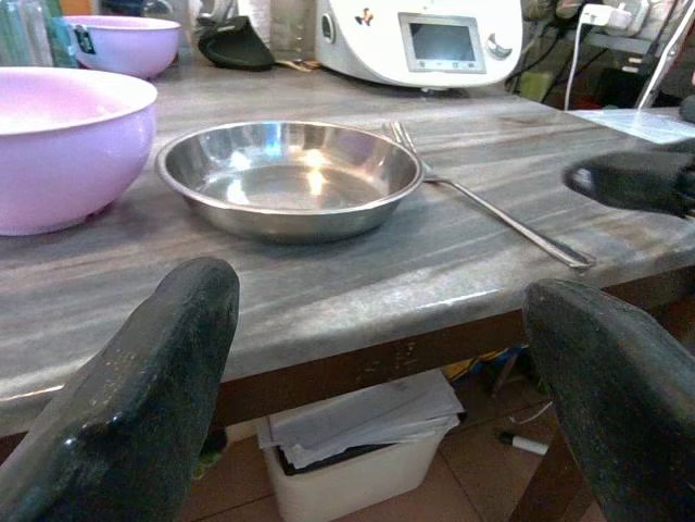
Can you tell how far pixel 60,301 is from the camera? Roughly 18.6 cm.
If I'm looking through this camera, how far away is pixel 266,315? I'd estimate 19.1 cm.
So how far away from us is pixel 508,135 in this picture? Roughly 45.4 cm.
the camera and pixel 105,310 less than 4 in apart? No.
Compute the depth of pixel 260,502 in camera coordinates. It's about 84.2 cm away.
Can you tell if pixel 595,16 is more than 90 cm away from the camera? No.
